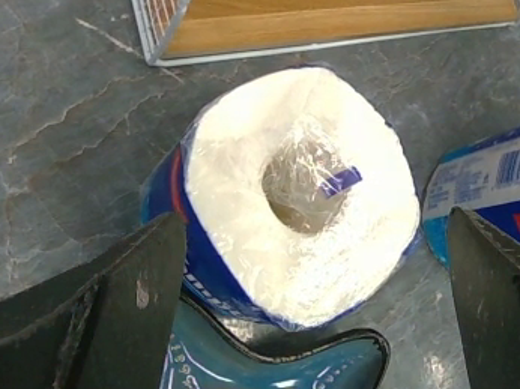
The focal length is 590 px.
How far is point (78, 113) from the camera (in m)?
0.321
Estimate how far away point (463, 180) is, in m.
0.372
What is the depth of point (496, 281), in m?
0.108
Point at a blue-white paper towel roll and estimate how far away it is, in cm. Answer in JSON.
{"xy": [287, 177], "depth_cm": 24.4}
